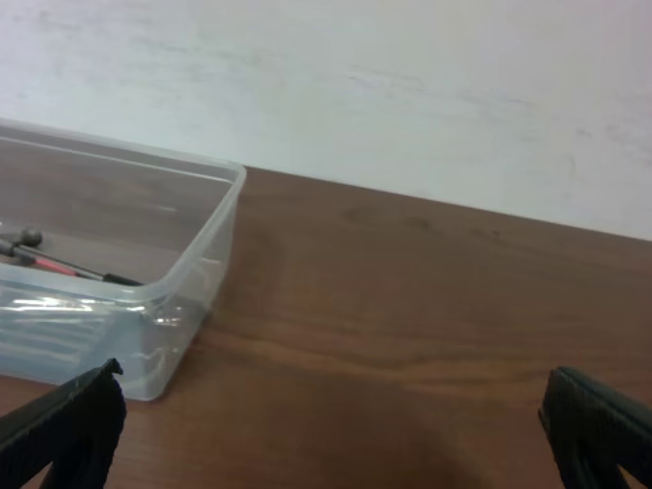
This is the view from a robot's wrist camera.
pixel (523, 90) range from camera - 53 centimetres.
sensor-to-pixel (283, 265) distance - 43 centimetres.
pixel (359, 182) distance from pixel (353, 300) - 26 centimetres.
pixel (247, 397) observed depth - 29 centimetres.
